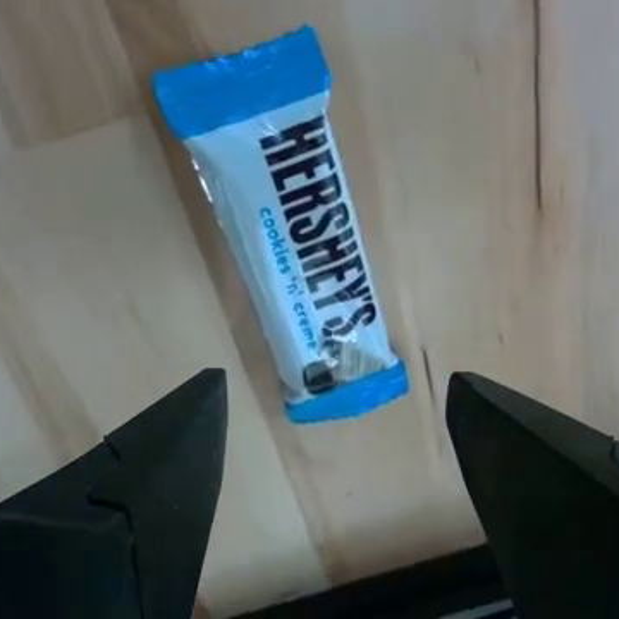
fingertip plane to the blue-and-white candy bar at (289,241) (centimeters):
2
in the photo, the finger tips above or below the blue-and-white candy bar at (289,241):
below
